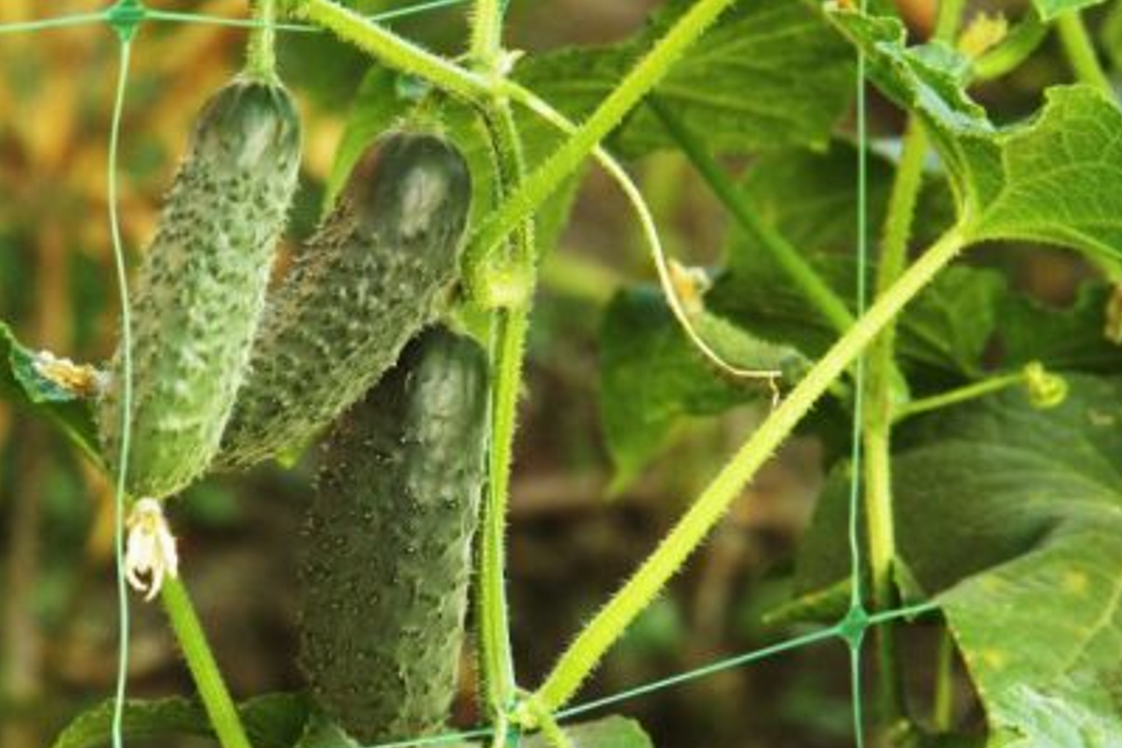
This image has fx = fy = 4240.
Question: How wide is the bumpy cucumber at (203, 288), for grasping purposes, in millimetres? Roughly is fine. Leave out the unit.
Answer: 28

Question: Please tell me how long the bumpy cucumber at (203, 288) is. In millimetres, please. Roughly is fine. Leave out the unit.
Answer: 97

